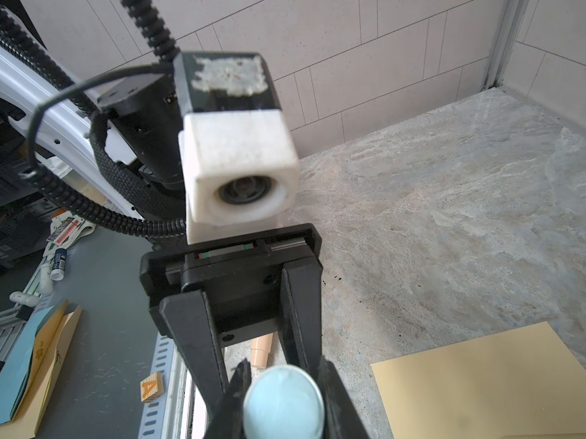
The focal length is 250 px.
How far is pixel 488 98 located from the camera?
2.011ft

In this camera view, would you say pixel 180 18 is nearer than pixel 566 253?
No

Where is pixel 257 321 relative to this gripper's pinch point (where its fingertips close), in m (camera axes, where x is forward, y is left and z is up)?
(0.051, 0.018, 0.000)

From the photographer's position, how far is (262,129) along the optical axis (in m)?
0.070

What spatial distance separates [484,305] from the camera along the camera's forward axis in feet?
1.105

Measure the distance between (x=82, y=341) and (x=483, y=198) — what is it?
2.638ft

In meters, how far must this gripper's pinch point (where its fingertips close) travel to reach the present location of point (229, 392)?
0.026

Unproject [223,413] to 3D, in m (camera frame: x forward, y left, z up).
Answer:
(0.062, 0.019, -0.049)

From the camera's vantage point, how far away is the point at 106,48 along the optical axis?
0.518 m

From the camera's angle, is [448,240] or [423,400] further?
[448,240]

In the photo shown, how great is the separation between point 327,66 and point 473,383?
0.622m

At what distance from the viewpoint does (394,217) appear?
0.467 meters

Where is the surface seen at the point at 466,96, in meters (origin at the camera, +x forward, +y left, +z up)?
(0.700, -0.464, 0.305)

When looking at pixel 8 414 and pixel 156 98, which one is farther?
pixel 8 414

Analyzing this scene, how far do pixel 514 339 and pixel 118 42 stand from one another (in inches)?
32.16

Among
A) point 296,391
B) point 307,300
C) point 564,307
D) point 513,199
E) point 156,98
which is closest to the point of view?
point 296,391

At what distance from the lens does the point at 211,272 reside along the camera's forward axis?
0.117 meters

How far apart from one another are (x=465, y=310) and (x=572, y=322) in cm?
10.9

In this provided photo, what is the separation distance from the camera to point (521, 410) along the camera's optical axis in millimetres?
263

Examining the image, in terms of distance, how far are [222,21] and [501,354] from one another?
69.8cm

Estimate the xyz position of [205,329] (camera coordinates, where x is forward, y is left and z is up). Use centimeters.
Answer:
(10.3, 3.8, -4.5)

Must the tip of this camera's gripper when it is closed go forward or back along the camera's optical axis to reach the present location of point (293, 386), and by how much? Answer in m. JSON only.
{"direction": "back", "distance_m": 0.020}

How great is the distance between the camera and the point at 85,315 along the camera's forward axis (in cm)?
51.2

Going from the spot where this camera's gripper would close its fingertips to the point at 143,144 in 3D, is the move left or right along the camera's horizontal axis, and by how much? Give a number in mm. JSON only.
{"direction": "left", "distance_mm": 87}

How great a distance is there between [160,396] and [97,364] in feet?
0.540

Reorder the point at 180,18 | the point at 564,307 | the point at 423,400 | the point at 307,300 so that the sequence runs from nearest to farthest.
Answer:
the point at 307,300 < the point at 423,400 < the point at 564,307 < the point at 180,18

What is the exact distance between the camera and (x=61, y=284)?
60.3 cm
